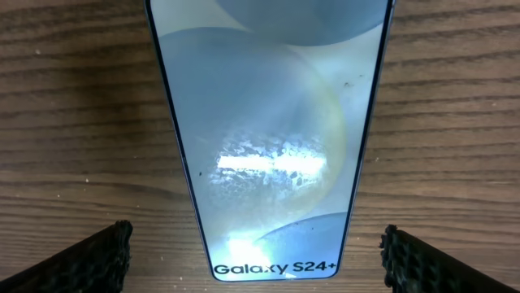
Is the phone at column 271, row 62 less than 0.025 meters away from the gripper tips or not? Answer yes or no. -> No.
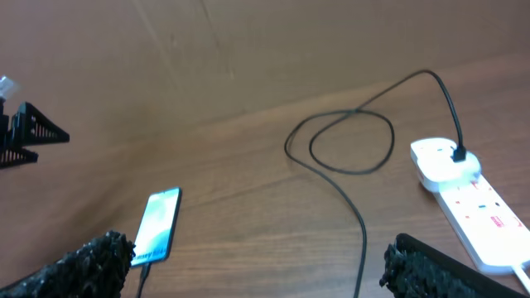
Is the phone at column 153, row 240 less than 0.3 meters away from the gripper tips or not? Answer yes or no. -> No.
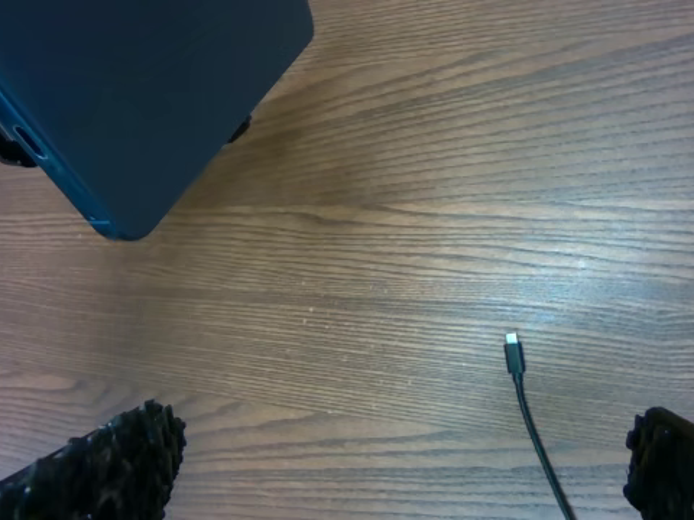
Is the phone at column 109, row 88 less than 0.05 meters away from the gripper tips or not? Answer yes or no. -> No.
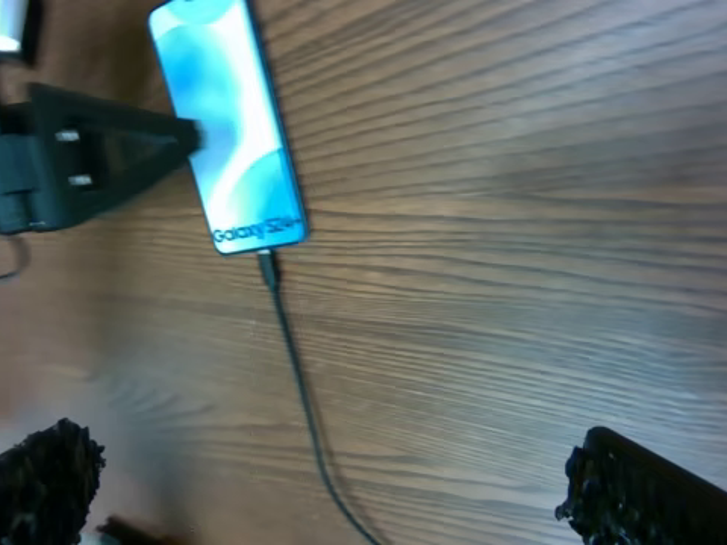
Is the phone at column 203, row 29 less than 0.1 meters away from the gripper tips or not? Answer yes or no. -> No.
